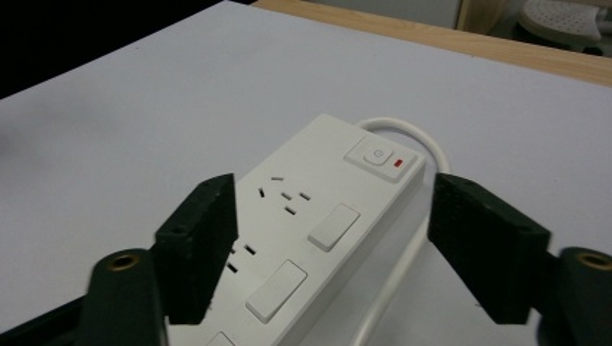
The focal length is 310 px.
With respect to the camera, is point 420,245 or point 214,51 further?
point 214,51

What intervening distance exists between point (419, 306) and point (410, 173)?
0.238ft

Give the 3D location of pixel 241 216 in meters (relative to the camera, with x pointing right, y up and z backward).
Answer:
(-0.036, -0.025, -0.177)

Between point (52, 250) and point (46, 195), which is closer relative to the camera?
point (52, 250)

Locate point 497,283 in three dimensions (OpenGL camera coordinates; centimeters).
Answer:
(4.5, -2.6, -7.3)

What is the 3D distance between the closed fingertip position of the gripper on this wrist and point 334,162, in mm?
88

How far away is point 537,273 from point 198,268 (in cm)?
7.5

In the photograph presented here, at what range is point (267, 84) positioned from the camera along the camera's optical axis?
0.32 metres

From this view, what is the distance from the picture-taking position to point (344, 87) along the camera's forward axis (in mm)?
298

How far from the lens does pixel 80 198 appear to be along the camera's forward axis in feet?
0.78

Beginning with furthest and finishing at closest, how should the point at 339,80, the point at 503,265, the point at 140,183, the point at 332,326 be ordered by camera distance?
the point at 339,80 > the point at 140,183 > the point at 332,326 > the point at 503,265

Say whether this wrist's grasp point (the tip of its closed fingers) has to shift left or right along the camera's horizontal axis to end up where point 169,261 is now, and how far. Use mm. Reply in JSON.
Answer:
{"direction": "left", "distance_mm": 37}

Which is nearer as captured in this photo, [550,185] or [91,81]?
[550,185]

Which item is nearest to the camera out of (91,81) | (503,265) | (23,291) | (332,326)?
(503,265)

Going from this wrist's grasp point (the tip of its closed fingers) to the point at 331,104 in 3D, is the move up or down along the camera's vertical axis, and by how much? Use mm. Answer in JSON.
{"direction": "up", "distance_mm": 68}

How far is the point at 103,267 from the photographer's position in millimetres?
61

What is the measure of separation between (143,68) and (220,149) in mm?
205

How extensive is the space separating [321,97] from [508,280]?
243 mm

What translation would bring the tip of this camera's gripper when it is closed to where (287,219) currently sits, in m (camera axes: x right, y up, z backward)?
(-0.018, -0.019, -0.060)

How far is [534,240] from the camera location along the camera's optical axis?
6.6 centimetres

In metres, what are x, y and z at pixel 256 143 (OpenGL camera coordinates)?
(-0.040, 0.024, -0.257)

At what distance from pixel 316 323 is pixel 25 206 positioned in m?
0.24

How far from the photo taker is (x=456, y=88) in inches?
10.95

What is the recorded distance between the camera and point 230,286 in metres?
0.15

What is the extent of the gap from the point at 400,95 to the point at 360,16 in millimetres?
239

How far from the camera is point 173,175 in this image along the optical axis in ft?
0.80

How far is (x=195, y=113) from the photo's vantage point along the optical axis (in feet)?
0.98
